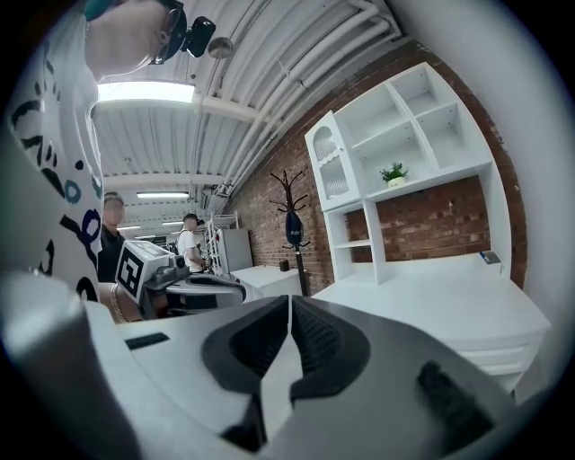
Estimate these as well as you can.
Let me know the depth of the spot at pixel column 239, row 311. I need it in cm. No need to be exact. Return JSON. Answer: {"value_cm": 7}
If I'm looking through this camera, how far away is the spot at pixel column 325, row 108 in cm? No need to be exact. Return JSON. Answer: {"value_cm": 116}
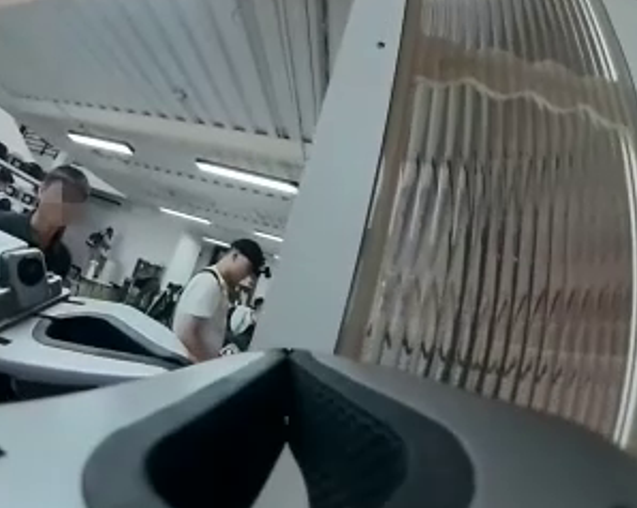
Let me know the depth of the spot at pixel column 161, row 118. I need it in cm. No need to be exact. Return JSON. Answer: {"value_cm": 328}
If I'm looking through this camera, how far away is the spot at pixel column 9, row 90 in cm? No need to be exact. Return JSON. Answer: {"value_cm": 318}
